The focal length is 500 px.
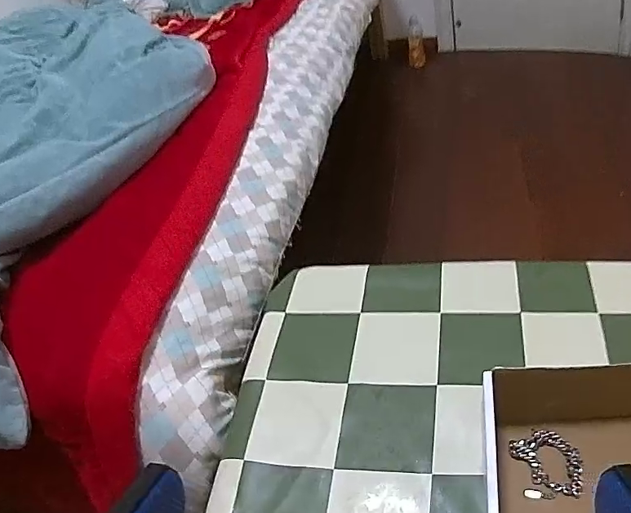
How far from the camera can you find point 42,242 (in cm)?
59.3

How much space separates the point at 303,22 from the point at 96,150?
29.44 inches

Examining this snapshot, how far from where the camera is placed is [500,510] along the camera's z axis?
0.981 ft

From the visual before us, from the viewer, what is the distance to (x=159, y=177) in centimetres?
66.4

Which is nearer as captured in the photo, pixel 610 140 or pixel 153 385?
pixel 153 385

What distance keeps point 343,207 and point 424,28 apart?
1.227 meters

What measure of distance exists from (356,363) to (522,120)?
1407mm

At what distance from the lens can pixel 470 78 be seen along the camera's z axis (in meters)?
1.854

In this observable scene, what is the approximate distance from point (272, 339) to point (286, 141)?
385 mm

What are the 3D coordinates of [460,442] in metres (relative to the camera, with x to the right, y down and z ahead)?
(0.108, 0.140, 0.349)

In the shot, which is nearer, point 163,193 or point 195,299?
point 195,299

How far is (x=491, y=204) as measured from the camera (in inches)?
48.67

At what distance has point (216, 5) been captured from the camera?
5.235 ft

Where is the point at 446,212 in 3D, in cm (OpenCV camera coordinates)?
(33.1, -11.5, 124.2)

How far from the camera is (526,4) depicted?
1.882m

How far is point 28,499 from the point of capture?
21.62 inches

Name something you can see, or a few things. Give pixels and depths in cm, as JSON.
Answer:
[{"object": "rumpled bed", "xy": [0, 223], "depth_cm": 52.0}]

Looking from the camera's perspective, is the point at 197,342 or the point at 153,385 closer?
the point at 153,385
